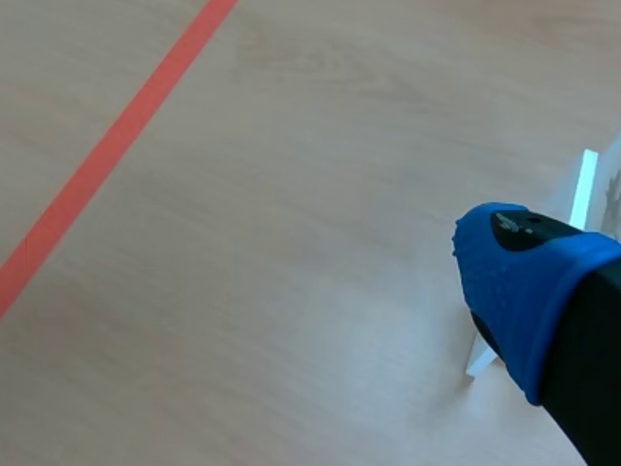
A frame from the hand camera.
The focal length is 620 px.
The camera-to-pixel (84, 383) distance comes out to 315 millimeters.
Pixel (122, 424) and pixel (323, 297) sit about 124 millimeters from each other.
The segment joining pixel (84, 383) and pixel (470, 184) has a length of 250 millimeters.
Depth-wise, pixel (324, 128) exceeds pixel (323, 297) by 56 millimeters.
